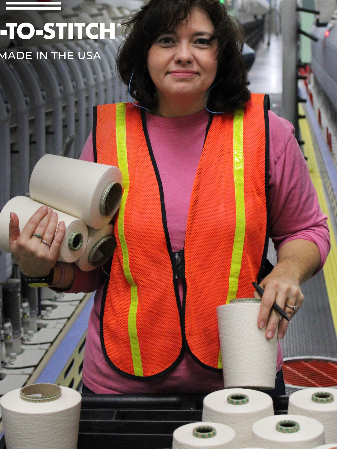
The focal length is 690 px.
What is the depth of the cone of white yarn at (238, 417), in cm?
119.0
